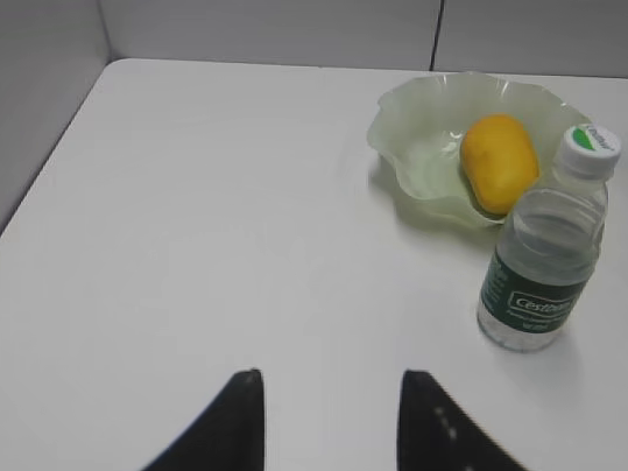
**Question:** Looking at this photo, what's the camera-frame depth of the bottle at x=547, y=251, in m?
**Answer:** 0.352

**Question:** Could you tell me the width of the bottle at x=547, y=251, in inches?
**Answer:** 2.3

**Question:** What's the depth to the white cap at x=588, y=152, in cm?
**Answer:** 31.0

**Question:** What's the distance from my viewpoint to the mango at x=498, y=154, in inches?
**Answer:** 19.8

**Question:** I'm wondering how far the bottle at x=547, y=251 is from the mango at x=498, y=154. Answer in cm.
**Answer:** 17.4

